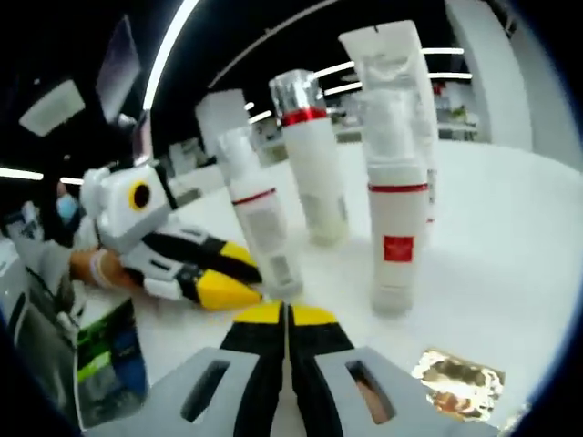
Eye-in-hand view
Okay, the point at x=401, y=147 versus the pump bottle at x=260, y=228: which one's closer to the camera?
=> The point at x=401, y=147.
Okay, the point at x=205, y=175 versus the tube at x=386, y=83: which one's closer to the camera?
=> The tube at x=386, y=83.
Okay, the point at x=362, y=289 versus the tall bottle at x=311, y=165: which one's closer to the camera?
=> The point at x=362, y=289.
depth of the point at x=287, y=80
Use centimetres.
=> Approx. 13 cm.
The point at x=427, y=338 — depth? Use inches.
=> Approx. 3 in.
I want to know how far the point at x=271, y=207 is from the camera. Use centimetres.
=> Approx. 12 cm.
